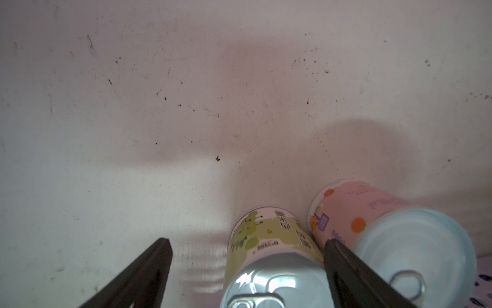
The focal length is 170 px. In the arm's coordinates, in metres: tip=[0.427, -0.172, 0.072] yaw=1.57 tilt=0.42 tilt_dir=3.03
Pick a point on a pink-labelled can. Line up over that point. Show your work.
Pink-labelled can: at (409, 241)
Where the gripper would land: (244, 208)
Error right in the picture ≈ 0.092 m
Error up in the picture ≈ 0.001 m
Picture right, in the arm's axes = (cos(yaw), sin(yaw)) = (cos(1.57), sin(1.57)) = (0.001, 1.000)
Picture up, in the arm's axes = (-sin(yaw), cos(yaw)) = (-1.000, 0.001)
Move = error right × picture right + error up × picture up = 0.092 × (0.001, 1.000) + 0.001 × (-1.000, 0.001) = (-0.001, 0.092) m
Goal = tip + move = (0.427, -0.172) + (-0.001, 0.092) = (0.426, -0.080) m
Distance to move = √((-0.001)² + 0.092²) = 0.092 m
Already lined up (within 0.02 m)? 0.092 ≥ 0.02, so no
